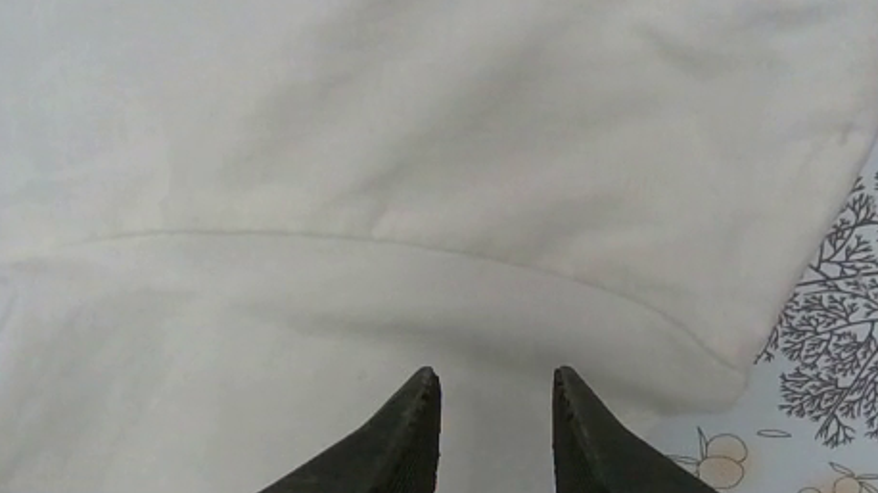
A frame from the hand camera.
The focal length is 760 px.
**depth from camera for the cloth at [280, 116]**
About 17.3 cm.

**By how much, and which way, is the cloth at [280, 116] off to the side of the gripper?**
Left 5.0 cm.

